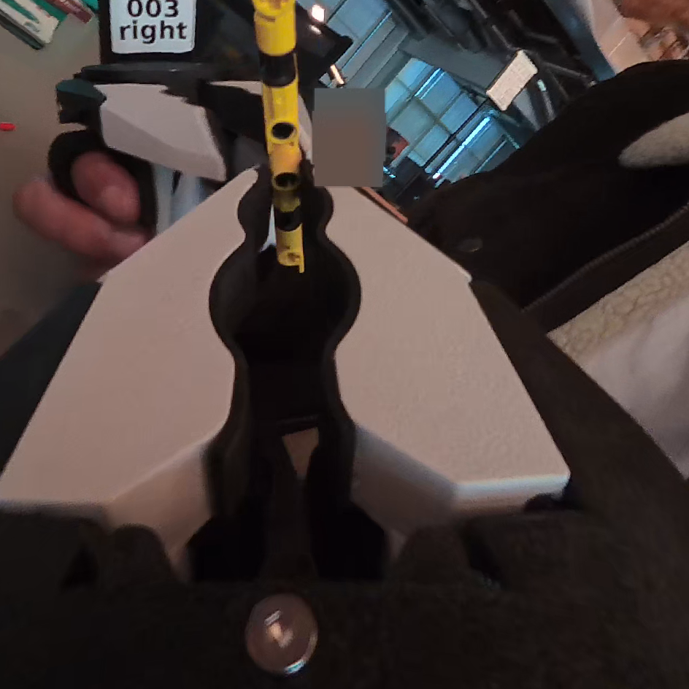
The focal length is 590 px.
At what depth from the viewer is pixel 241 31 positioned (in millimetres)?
1307

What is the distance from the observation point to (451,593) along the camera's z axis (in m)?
0.059

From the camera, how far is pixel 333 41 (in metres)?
1.202

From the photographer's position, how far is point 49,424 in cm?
7.2

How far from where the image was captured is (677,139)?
32.2 cm

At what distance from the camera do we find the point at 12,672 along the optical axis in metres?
0.052

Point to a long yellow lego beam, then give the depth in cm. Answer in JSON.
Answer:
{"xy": [280, 99], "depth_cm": 11.2}

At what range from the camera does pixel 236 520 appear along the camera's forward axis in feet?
0.789
